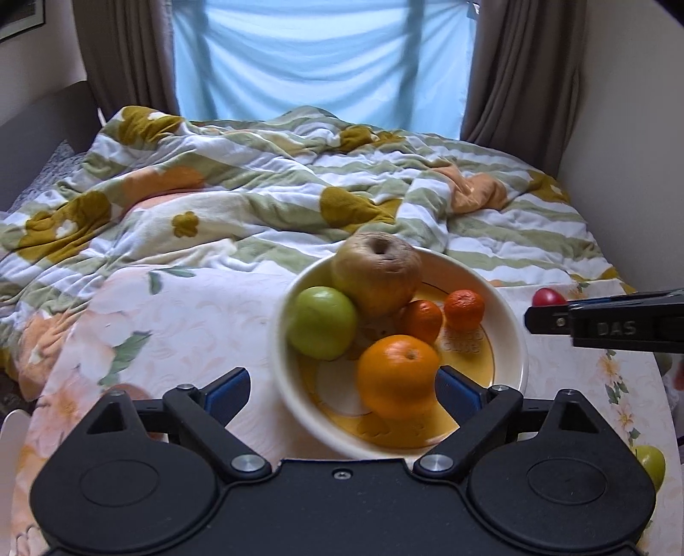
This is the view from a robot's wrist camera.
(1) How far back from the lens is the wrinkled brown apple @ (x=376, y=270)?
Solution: 8.9in
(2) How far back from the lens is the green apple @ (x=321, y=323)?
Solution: 8.4in
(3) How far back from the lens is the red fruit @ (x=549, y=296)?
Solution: 7.4in
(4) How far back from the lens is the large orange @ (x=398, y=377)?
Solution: 7.3in
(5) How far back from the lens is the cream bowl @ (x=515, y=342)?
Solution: 8.9in
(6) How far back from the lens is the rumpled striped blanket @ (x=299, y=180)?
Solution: 27.3in
